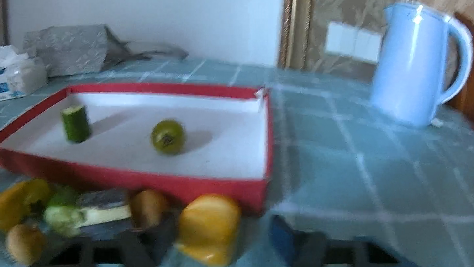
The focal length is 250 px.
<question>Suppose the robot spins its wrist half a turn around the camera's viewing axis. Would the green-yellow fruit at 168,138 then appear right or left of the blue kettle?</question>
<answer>Right</answer>
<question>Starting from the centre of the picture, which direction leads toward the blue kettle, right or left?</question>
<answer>Right</answer>
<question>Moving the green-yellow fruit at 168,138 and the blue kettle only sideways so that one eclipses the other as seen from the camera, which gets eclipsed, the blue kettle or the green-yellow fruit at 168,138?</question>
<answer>The blue kettle</answer>
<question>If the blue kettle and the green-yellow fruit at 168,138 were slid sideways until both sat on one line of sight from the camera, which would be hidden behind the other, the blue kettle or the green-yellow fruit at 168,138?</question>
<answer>The blue kettle</answer>
